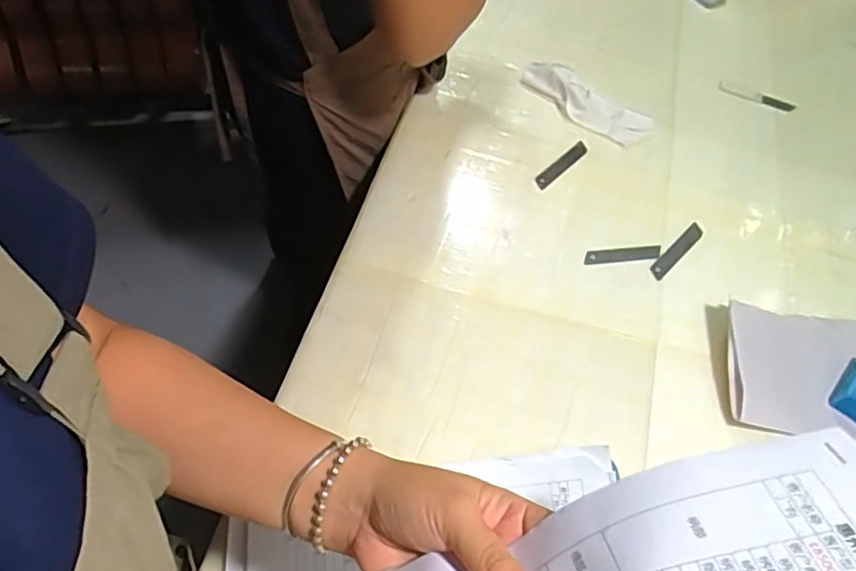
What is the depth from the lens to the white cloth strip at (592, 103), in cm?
77.2
